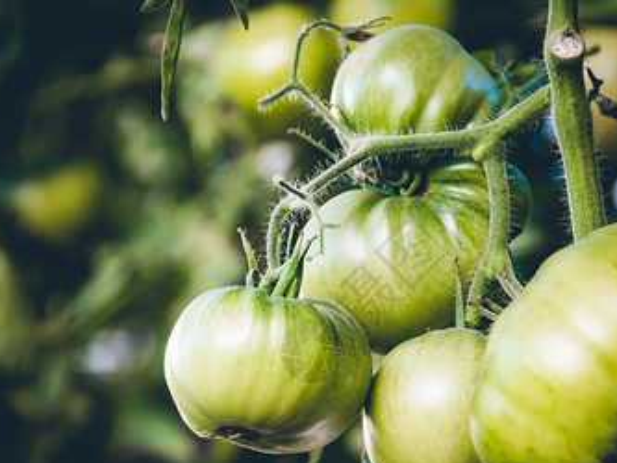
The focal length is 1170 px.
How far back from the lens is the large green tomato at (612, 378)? 32.1 cm
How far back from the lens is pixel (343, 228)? 43.1 cm
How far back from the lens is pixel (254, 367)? 37.0 cm
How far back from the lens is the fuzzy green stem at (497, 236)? 39.3 cm
